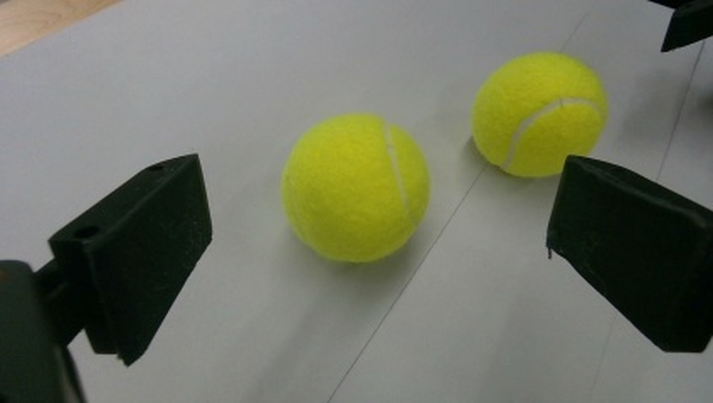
What's the distance to the tennis ball at (355, 175) from the camera position? [mm] Number only.
137
Before the grasp: does the tennis ball at (355, 175) fit within a 100 millimeters grip aperture? (Y/N)
Y
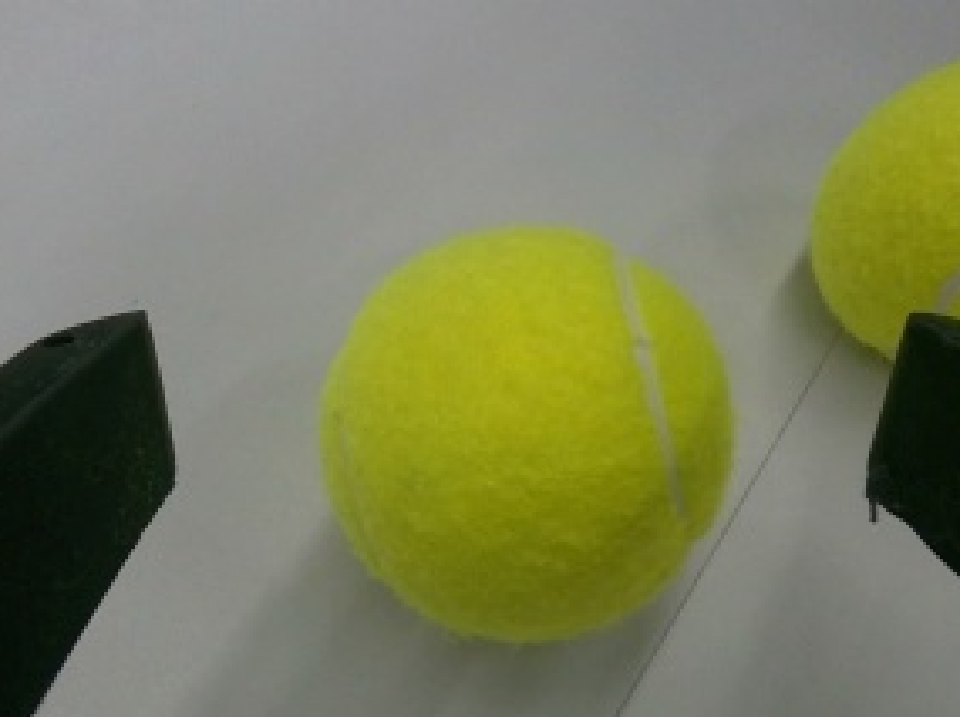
What's the distance to the tennis ball at (527, 415) from the camera position? [mm] Number only.
92
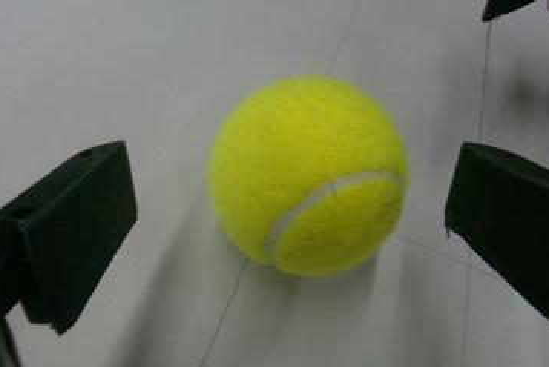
What's the distance to the tennis ball from the camera position? [mm] Number only.
84
